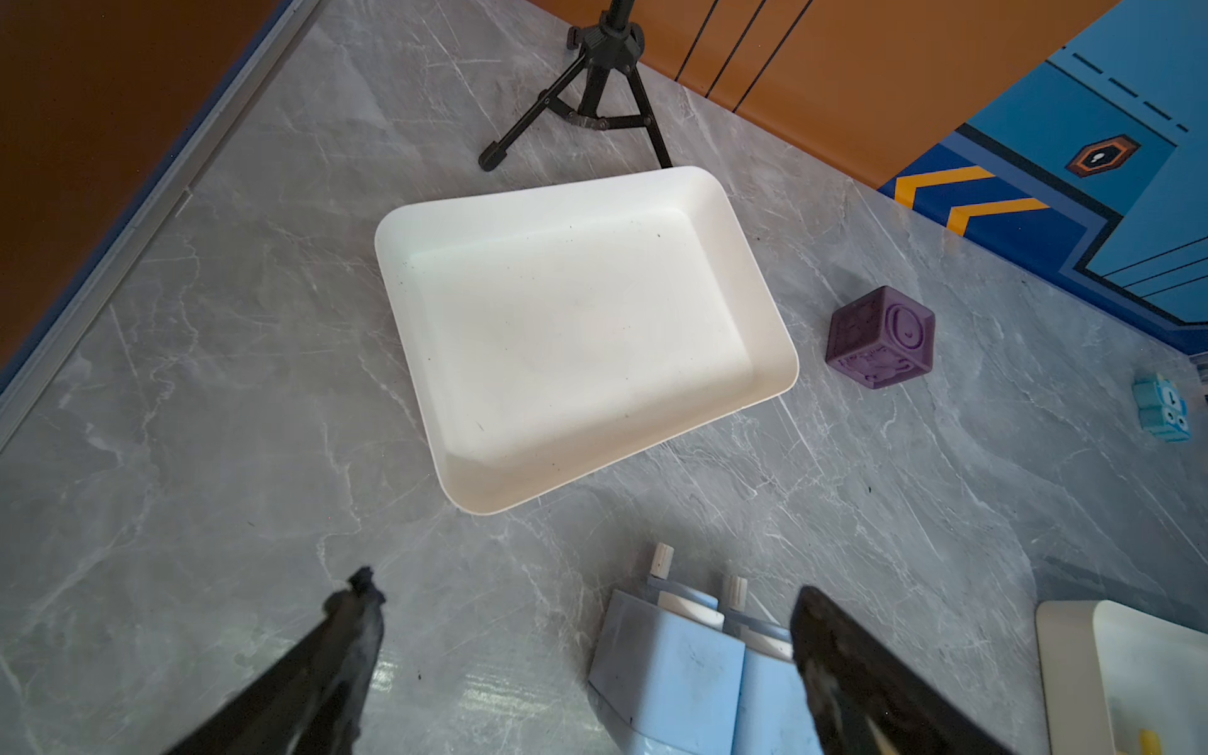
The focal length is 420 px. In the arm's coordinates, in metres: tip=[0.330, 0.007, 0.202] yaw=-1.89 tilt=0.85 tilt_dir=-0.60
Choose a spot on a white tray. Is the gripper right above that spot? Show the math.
White tray: at (589, 318)
Where the gripper would land: (502, 559)
Error right in the image ≈ 0.055 m
Error up in the image ≈ 0.161 m
Image right, in the arm's axes = (cos(yaw), sin(yaw)) = (cos(-1.89), sin(-1.89)) = (-0.314, -0.949)
Image up, in the arm's axes = (-sin(yaw), cos(yaw)) = (0.949, -0.314)
Move = error right * image right + error up * image up = 0.055 * (-0.314, -0.949) + 0.161 * (0.949, -0.314) = (0.136, -0.103) m
New position = tip + move = (0.330, 0.007) + (0.136, -0.103) = (0.466, -0.096) m
Distance to move = sqrt(0.136^2 + (-0.103)^2) = 0.171 m
Lined up (within 0.02 m)? 0.171 >= 0.02, so no
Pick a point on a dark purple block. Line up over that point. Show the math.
Dark purple block: at (883, 331)
Where the gripper would land: (502, 559)
Error right in the image ≈ 0.290 m
Error up in the image ≈ 0.157 m
Image right, in the arm's axes = (cos(yaw), sin(yaw)) = (cos(-1.89), sin(-1.89)) = (-0.314, -0.949)
Image up, in the arm's axes = (-sin(yaw), cos(yaw)) = (0.949, -0.314)
Move = error right * image right + error up * image up = 0.290 * (-0.314, -0.949) + 0.157 * (0.949, -0.314) = (0.058, -0.325) m
New position = tip + move = (0.330, 0.007) + (0.058, -0.325) = (0.388, -0.318) m
Distance to move = sqrt(0.058^2 + (-0.325)^2) = 0.330 m
Lined up before moving (within 0.02 m)? 0.330 >= 0.02, so no
